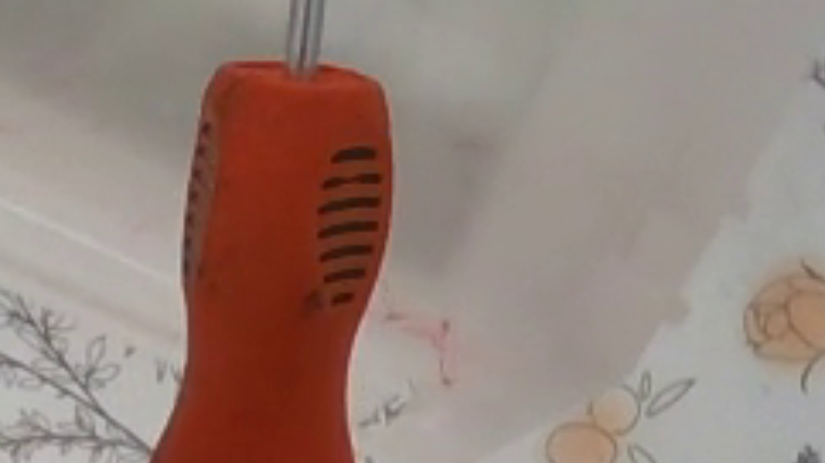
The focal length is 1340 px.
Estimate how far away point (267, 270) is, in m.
0.116
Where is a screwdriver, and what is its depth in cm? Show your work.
Location: (264, 406)
Endpoints: (187, 226), (388, 236)
Size in the image = sqrt((388 - 187)^2 + (236 - 226)^2) = 201 px
Actual size ≈ 1.8 cm
Depth = focal length * actual size / size in the image = 1340 * 1.8 / 201 = 12.0 cm
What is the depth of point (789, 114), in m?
0.223
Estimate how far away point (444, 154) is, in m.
0.228
